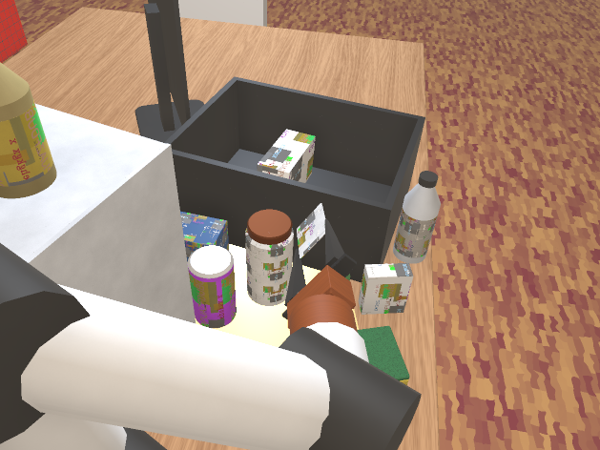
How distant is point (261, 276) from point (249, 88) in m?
0.458

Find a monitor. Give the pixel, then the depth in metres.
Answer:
[166,72], 1.129 metres

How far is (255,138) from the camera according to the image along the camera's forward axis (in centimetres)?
115.3

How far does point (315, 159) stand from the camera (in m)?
1.132

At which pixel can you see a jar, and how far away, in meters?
(268, 256), 0.770 meters

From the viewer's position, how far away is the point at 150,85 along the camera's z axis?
140.4 centimetres

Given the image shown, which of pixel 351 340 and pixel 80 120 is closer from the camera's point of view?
pixel 351 340

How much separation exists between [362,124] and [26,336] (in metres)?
0.844

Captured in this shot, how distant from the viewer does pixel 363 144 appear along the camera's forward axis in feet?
3.497

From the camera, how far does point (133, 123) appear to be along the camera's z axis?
125.6 centimetres

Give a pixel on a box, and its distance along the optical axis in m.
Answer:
(384, 288), 0.810 m

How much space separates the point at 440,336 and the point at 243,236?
3.169ft

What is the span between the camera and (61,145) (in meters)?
0.573

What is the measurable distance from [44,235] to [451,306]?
1504 mm

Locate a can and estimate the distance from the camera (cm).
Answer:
(213,286), 74.5 cm

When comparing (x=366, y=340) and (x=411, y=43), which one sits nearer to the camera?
(x=366, y=340)

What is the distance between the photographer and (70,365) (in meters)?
0.302

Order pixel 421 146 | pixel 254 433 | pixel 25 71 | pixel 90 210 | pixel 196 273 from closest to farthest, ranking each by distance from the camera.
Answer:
pixel 254 433 → pixel 90 210 → pixel 196 273 → pixel 421 146 → pixel 25 71

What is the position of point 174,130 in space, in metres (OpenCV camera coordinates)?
(-0.294, -0.221, 1.222)

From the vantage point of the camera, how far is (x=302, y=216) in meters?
0.852

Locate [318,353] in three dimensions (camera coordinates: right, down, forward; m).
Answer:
(0.014, 0.102, 0.417)
